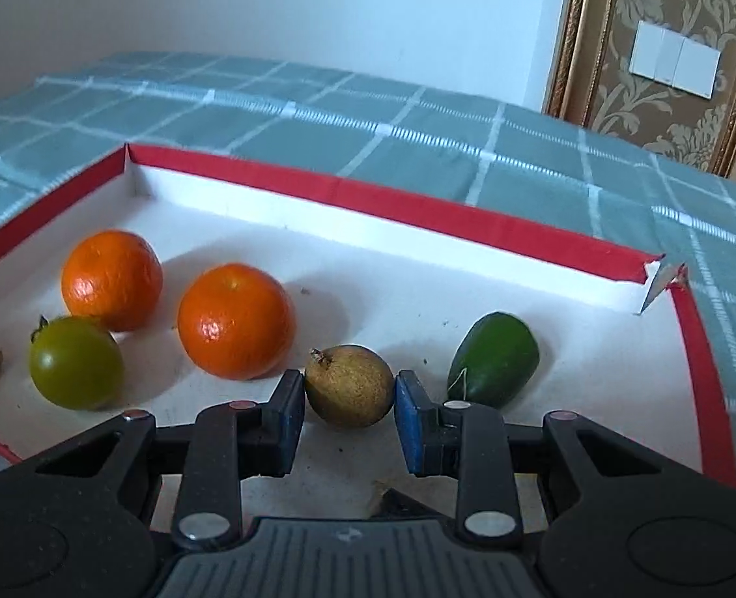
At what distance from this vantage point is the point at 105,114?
38.3cm

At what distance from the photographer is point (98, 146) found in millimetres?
326

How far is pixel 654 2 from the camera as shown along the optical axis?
0.539m

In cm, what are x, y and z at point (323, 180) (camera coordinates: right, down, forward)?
(-2.3, -6.0, 24.2)

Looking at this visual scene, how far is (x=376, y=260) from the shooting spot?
0.788 ft

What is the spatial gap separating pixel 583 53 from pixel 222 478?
0.743m

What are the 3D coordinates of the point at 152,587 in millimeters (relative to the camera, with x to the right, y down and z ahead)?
(-24, 34, 45)

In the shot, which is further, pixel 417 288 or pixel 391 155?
pixel 391 155

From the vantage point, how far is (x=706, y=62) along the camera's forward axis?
58.0cm

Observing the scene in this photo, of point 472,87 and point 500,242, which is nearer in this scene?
point 500,242

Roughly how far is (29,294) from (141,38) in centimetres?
73.1

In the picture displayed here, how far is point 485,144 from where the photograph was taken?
393 mm

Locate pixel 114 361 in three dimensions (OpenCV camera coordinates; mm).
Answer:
(-87, 23, 151)

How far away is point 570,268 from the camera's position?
22.7 cm

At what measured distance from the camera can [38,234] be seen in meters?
0.205

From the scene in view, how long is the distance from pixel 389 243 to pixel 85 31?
32.93 inches

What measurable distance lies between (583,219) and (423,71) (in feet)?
1.731

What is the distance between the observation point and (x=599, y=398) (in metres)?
0.186

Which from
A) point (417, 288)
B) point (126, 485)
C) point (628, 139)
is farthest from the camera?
point (628, 139)

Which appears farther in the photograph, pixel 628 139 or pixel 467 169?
pixel 628 139

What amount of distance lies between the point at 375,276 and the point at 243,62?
0.450 m

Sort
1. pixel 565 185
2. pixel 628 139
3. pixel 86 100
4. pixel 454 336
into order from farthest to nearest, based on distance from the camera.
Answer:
pixel 628 139
pixel 86 100
pixel 565 185
pixel 454 336

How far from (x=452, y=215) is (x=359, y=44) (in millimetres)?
607
